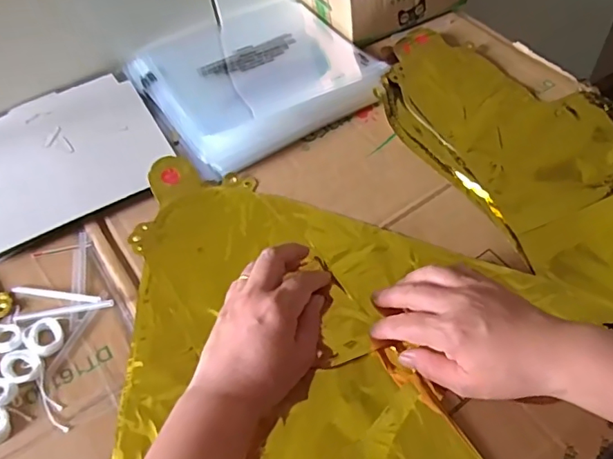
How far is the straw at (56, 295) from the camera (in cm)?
42.6
